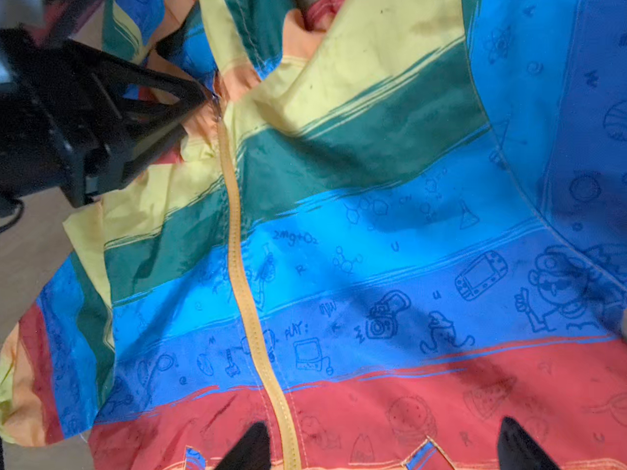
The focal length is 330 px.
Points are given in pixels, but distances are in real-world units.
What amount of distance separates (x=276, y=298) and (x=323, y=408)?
0.252 feet

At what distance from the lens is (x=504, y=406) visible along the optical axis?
6.01 inches

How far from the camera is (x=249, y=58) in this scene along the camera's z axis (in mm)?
254

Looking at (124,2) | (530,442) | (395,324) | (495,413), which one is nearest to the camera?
(530,442)

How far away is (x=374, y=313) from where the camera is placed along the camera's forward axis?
198 millimetres

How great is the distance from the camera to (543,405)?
0.469 feet

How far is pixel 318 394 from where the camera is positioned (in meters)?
0.221

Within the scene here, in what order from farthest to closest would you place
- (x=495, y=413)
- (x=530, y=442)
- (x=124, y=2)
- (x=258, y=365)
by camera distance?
(x=124, y=2) → (x=258, y=365) → (x=495, y=413) → (x=530, y=442)

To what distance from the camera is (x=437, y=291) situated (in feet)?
0.581

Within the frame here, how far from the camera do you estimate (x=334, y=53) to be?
21.5 cm

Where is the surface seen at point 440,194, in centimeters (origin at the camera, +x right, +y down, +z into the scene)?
(7.3, -2.1, 17.9)

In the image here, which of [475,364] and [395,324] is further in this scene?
[395,324]

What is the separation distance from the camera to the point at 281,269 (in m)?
0.237

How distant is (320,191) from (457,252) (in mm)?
95

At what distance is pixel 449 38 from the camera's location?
7.12 inches

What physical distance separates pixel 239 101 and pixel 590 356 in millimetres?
261

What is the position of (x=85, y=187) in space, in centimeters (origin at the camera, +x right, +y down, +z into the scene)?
(-14.0, -2.7, 23.9)

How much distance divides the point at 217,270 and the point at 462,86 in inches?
8.42

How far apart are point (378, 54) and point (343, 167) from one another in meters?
0.066

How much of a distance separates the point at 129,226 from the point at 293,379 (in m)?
0.227

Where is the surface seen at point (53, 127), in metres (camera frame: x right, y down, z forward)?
(-0.141, -0.055, 0.215)

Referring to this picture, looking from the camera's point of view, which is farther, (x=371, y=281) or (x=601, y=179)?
(x=371, y=281)
